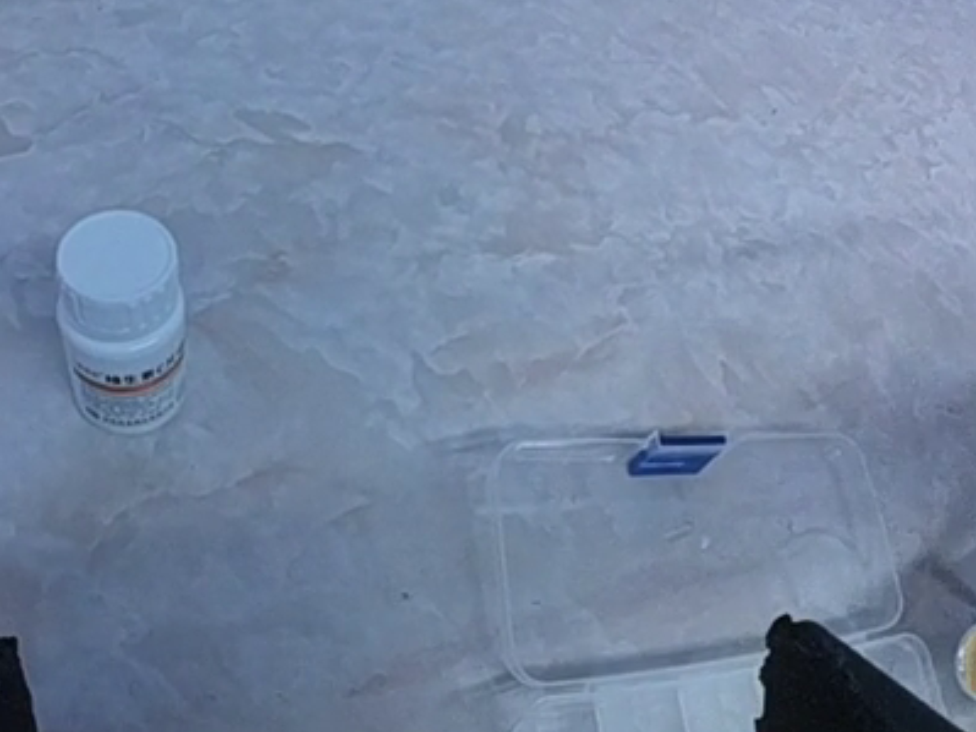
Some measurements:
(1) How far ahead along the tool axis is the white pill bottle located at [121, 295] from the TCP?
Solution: 104 millimeters
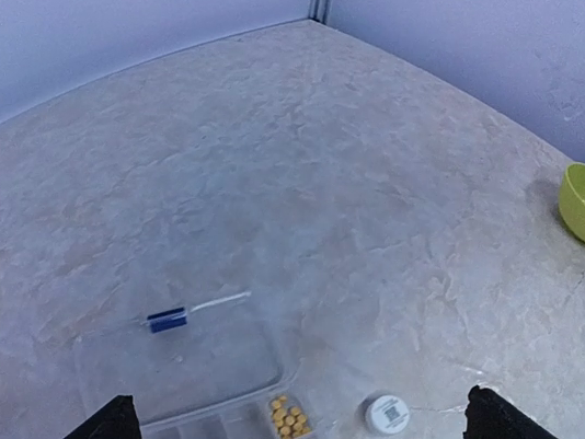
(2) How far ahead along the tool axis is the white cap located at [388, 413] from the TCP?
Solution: 79 millimeters
